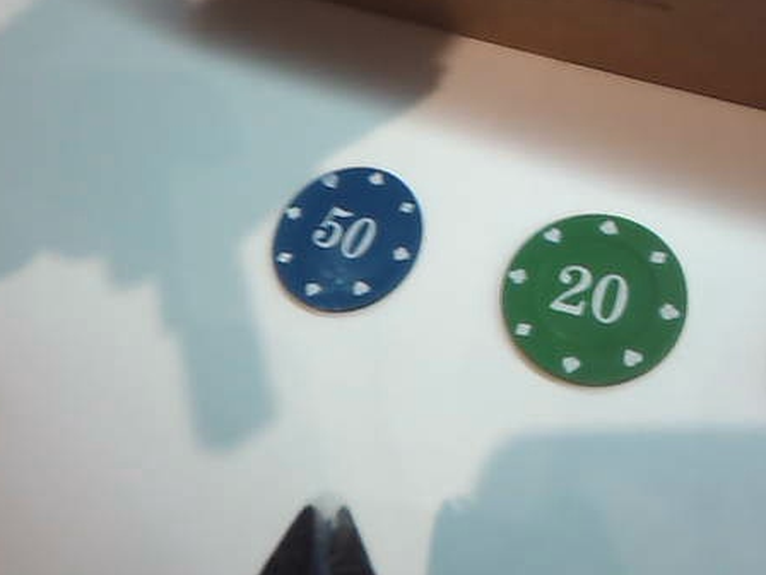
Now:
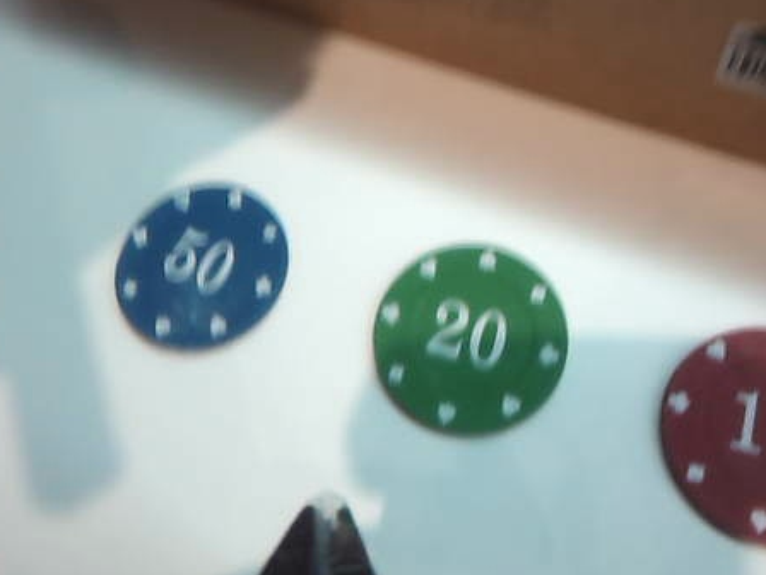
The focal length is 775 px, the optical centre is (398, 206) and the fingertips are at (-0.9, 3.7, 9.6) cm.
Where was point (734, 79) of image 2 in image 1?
out of view
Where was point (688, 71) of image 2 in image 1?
out of view
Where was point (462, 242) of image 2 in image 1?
[584, 213]
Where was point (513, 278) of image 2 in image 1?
[633, 244]
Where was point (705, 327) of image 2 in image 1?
out of view
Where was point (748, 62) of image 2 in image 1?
out of view
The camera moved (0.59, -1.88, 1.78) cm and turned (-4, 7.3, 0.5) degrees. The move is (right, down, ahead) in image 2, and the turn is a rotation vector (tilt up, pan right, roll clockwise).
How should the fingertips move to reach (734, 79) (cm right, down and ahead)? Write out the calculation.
Match in image 1: out of view, so can't triangulate
Depth ≈ 14.0 cm
Right of the camera = (x - centre x) · depth / focal length = (734 - 398) · 14.0 / 775 = 6.1 cm
Down from the camera = (y - centre y) · depth / focal length = (79 - 206) · 14.0 / 775 = -2.3 cm
Offset = (right, down, depth) - fingertips = (6.1, -2.3, 14.0) - (-0.9, 3.7, 9.6) = (7.0, -6.0, 4.4) cm
Would closing now pinch that exact spot? no
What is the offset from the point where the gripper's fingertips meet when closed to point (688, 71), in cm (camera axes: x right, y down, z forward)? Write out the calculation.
Match in image 1: out of view, so can't triangulate
Depth ≈ 14.3 cm
Right of the camera = (x - centre x) · depth / focal length = (688 - 398) · 14.3 / 775 = 5.4 cm
Down from the camera = (y - centre y) · depth / focal length = (71 - 206) · 14.3 / 775 = -2.5 cm
Offset = (right, down, depth) - fingertips = (5.4, -2.5, 14.3) - (-0.9, 3.7, 9.6) = (6.3, -6.2, 4.7) cm
Would closing now pinch that exact spot? no
